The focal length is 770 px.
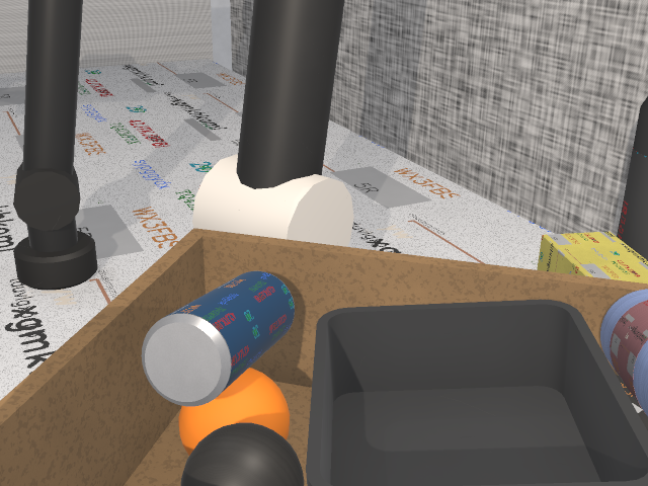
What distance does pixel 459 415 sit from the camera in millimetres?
430

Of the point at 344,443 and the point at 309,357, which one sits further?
the point at 309,357

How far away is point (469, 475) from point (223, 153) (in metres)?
0.854

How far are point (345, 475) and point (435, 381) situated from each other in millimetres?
90

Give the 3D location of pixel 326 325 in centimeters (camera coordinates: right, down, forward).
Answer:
(0.1, 4.5, 42.3)

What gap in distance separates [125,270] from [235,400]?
360 millimetres

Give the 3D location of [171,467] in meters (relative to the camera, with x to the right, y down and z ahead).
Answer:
(-0.101, 0.149, 0.511)

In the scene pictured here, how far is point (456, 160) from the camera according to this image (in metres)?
1.164

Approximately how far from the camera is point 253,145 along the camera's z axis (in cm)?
62.0

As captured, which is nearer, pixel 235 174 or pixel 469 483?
pixel 469 483

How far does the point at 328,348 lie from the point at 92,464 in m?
0.157

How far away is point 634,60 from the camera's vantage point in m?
0.842

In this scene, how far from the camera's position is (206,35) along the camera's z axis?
186.4 centimetres

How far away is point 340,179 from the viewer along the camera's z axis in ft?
3.496

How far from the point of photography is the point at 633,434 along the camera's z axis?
326 mm

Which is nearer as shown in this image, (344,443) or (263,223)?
(344,443)

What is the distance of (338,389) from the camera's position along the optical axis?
45.2 cm
